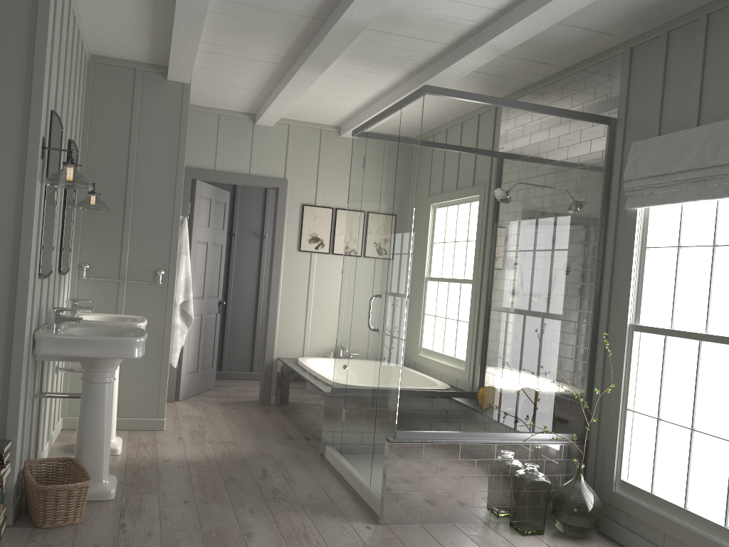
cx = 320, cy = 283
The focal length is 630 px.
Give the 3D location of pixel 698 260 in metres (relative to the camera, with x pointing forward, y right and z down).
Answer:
(3.10, 1.86, -0.11)

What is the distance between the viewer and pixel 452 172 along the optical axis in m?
3.43

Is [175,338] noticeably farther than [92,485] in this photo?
Yes

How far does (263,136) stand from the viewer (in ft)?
19.8

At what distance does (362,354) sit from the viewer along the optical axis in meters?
4.00

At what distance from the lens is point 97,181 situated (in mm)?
4692

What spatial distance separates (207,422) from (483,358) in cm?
265

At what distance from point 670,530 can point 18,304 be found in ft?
10.9

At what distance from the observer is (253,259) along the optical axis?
738 centimetres

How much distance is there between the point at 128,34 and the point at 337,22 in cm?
156

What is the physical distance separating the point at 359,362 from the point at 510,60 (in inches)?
85.7

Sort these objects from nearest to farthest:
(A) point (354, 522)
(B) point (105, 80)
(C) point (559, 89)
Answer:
(A) point (354, 522), (C) point (559, 89), (B) point (105, 80)

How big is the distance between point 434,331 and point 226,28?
2.26 m

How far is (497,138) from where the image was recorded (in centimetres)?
350

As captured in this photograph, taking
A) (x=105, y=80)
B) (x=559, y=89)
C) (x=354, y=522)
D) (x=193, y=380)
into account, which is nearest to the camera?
(x=354, y=522)

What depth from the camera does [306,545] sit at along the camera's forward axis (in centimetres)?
303

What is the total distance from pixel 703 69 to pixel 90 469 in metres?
3.75

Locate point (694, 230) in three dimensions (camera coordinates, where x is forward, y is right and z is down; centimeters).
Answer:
(313, 186, -26)

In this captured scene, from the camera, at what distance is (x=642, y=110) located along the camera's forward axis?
3.46 metres

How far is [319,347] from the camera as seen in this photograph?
6.26 m

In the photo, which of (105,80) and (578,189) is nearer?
(578,189)

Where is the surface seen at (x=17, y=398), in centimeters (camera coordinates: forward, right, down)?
(296, -143, 54)

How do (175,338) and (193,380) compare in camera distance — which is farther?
(193,380)
